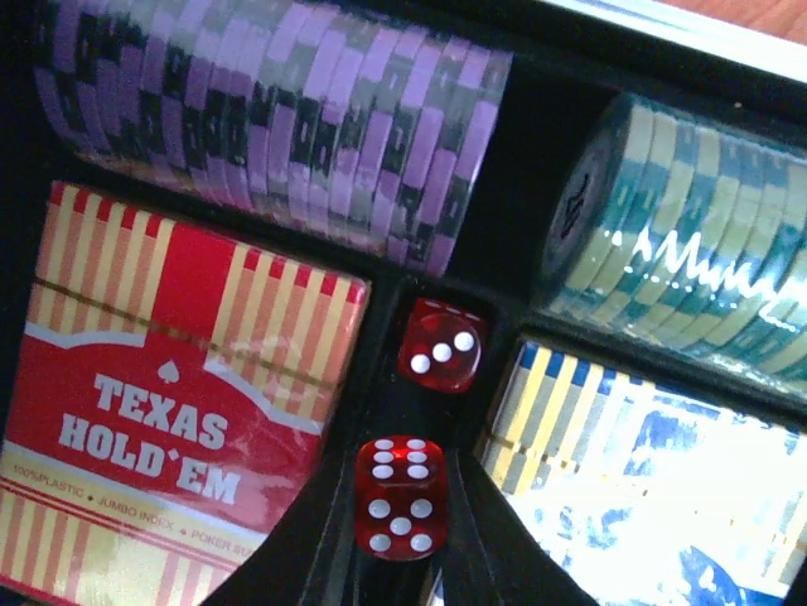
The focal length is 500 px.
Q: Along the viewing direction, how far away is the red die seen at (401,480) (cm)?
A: 8.1 centimeters
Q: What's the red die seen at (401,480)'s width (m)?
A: 0.013 meters
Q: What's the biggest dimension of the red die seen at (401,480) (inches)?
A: 0.8 inches
